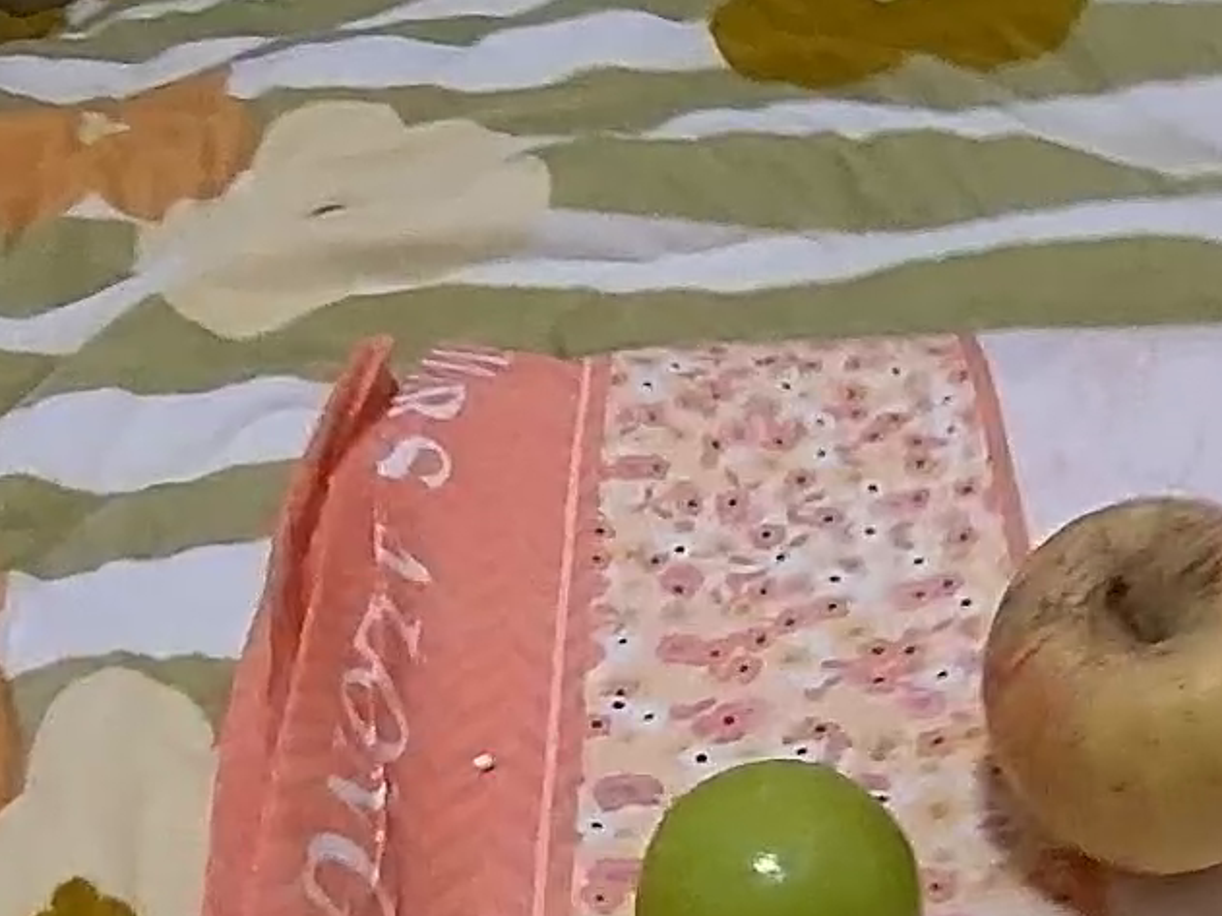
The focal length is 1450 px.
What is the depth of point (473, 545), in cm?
36.0
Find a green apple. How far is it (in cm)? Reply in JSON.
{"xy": [773, 884], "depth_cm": 24.0}
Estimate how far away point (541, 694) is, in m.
0.332
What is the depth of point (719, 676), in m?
0.332
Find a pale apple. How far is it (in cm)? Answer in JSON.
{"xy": [1160, 657], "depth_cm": 25.3}
